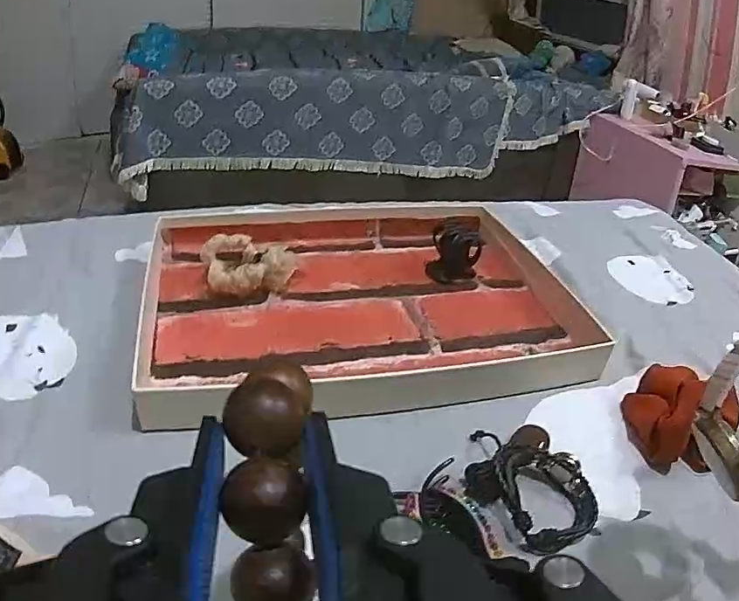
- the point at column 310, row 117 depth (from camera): 63 inches
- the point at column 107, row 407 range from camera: 12 inches
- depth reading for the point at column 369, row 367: 15 inches
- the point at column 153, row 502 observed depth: 3 inches
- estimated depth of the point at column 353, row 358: 15 inches
